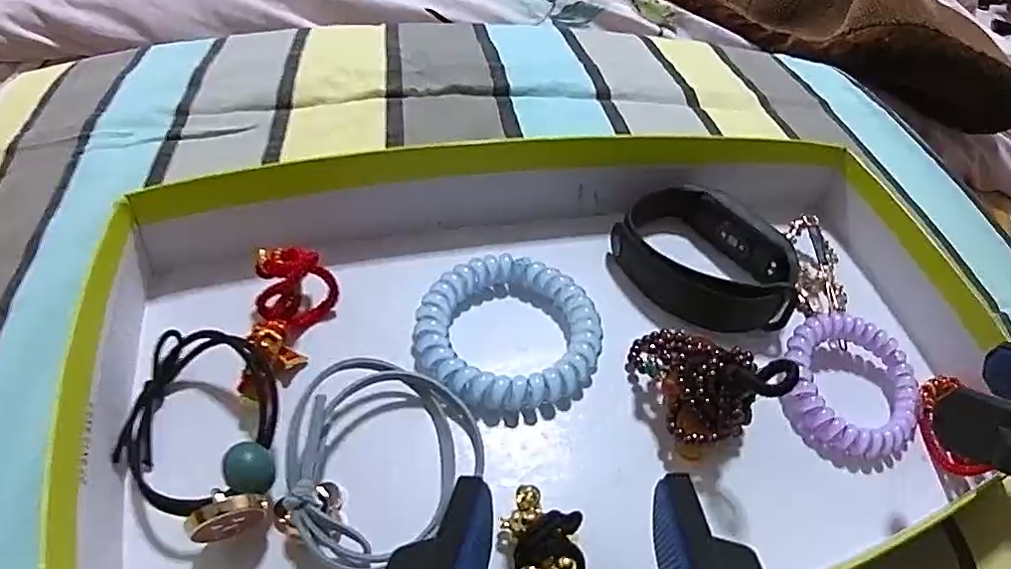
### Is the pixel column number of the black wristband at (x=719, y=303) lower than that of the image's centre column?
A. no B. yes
A

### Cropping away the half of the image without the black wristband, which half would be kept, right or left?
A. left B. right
B

